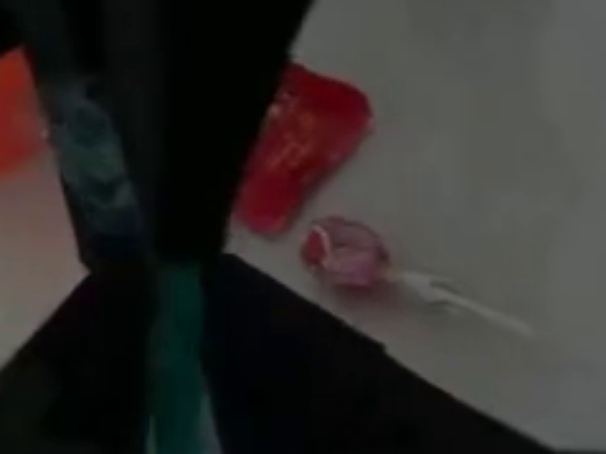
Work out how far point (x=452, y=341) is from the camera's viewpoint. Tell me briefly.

308 millimetres from the camera.

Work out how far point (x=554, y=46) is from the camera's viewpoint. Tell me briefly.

370 millimetres from the camera.

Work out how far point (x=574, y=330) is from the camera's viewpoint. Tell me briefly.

299 millimetres from the camera.

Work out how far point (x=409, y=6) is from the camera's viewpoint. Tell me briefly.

410 millimetres from the camera.

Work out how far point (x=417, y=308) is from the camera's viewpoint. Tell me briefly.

319 millimetres from the camera.

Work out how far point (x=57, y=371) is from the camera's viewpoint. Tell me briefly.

69 millimetres from the camera.

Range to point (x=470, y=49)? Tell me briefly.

Its depth is about 382 millimetres.

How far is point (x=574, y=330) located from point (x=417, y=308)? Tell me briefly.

It comes to 51 millimetres.

